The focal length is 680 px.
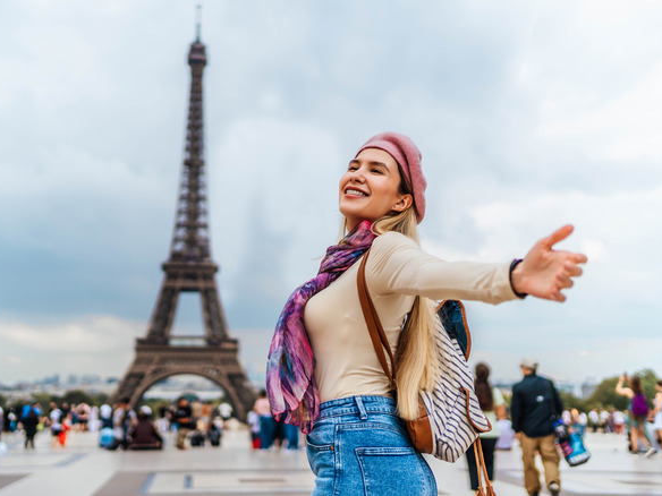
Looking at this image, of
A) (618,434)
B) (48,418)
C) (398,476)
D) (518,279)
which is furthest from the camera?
(48,418)

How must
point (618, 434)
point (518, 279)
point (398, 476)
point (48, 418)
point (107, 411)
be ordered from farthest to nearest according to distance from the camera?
point (48, 418) > point (618, 434) > point (107, 411) > point (398, 476) > point (518, 279)

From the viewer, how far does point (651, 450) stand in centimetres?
1242

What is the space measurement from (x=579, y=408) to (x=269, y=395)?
62.6 metres

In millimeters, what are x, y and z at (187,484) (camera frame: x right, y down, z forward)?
(-1624, 2678, 7676)

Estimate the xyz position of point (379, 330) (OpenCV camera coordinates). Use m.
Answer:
(0.11, 0.19, 1.60)

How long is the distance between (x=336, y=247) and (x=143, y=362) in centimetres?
4133

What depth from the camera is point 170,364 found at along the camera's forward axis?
41343 millimetres

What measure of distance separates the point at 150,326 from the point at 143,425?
28.5 metres

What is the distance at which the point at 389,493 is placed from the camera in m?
1.48

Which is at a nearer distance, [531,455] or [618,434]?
[531,455]

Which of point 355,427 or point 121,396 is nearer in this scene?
point 355,427

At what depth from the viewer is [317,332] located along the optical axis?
5.53 ft

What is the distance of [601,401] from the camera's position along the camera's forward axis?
59.0m

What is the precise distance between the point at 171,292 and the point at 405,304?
4485 centimetres

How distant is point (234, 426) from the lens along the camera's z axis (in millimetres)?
53794

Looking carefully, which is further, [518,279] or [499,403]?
[499,403]

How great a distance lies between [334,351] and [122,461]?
36.5ft

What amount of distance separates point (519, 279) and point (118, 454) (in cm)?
1395

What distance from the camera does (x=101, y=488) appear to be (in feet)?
24.2

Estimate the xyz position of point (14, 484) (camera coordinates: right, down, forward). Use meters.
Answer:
(-3.65, 2.72, 7.76)

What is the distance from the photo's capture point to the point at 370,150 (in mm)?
1903

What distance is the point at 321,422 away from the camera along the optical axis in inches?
63.9
